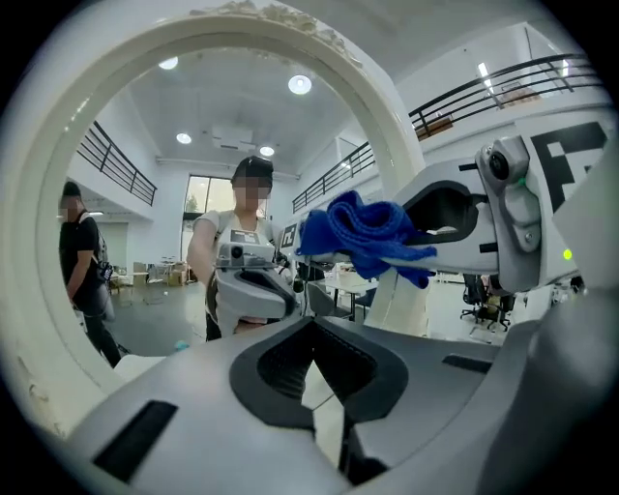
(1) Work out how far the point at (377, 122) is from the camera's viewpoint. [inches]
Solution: About 7.5 in
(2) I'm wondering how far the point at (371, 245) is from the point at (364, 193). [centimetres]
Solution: About 328.1 cm
